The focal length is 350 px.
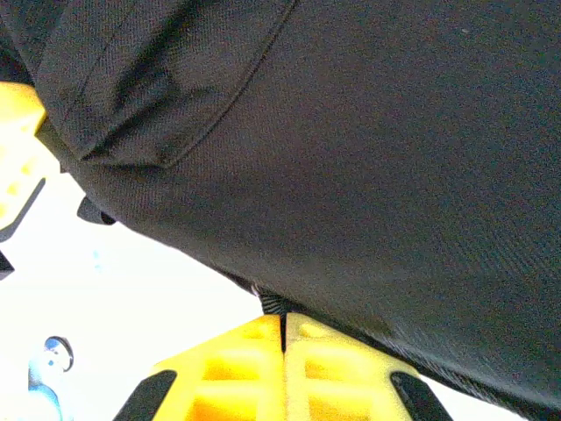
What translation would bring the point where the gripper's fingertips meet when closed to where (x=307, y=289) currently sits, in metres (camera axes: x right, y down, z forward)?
(0.008, -0.009, 0.014)

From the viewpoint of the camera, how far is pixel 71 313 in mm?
394

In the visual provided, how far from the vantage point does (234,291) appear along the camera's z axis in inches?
10.12

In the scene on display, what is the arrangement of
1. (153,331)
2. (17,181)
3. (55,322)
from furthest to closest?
(55,322) → (153,331) → (17,181)

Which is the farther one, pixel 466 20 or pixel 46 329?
pixel 46 329

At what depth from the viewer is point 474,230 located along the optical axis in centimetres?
9.4

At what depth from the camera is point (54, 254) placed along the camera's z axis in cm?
41.1

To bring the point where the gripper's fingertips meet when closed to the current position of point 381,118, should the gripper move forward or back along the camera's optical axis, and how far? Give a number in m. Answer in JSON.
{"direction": "forward", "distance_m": 0.027}

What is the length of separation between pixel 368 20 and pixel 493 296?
103mm

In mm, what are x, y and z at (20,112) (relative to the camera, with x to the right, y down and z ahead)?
(-104, -39, 137)

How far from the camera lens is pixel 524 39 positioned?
106mm

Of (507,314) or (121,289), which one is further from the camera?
(121,289)

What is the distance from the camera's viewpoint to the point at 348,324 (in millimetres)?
101

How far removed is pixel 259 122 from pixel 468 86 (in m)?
0.074

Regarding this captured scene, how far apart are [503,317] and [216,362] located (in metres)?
0.070

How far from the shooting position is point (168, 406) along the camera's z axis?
0.054 meters

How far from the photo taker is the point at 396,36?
0.404 ft

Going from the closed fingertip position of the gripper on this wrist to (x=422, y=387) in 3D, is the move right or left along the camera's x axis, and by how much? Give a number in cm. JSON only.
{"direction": "right", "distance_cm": 2.4}

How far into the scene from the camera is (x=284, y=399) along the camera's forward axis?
2.24 inches

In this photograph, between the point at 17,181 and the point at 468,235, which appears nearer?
the point at 468,235

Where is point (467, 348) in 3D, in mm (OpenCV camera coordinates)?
(48, 35, 86)

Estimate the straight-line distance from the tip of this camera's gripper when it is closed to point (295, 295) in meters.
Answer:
0.019

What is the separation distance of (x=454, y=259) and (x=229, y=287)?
0.630 feet

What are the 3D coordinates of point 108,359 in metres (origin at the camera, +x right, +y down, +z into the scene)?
(-0.178, 0.155, 0.357)

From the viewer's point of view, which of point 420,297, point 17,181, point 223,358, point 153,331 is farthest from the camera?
point 153,331

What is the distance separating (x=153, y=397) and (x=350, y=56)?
0.124 m

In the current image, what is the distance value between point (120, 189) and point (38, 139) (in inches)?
1.95
